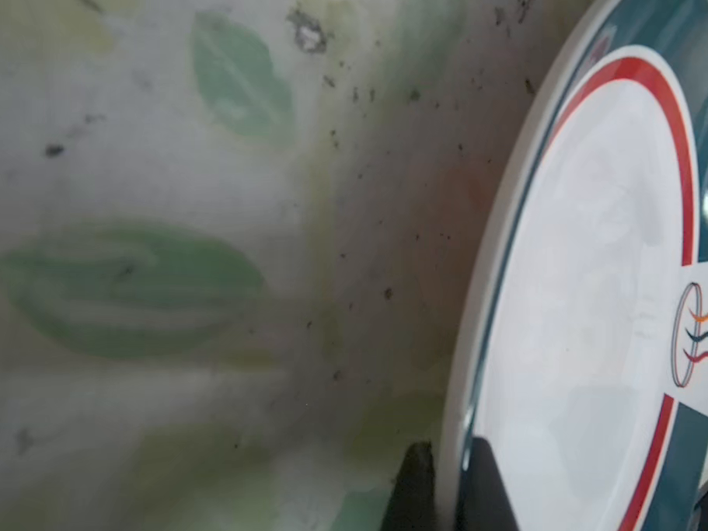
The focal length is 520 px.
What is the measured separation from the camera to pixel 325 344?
0.110m

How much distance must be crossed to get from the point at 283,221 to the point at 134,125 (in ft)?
0.092

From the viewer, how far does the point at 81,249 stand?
80 millimetres

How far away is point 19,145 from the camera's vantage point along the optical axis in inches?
2.84

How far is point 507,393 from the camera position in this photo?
0.135 meters

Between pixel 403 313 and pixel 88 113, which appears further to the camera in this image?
pixel 403 313

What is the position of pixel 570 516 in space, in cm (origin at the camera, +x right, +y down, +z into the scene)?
(6.8, 7.2, 16.7)

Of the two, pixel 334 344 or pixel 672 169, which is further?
pixel 672 169

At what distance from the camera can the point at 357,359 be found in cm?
11.7

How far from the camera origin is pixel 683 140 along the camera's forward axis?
6.32 inches

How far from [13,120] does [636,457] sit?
0.686ft

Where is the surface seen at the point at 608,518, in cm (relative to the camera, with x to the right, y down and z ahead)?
(8.9, 8.1, 18.2)

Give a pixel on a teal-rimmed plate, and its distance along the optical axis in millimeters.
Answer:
(594, 292), 154 millimeters

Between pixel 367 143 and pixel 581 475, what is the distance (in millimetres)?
130

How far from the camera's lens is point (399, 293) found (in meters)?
0.119

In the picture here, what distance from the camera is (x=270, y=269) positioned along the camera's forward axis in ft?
0.322

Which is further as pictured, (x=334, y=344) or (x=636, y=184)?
(x=636, y=184)

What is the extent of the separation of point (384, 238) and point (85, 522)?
0.063 meters
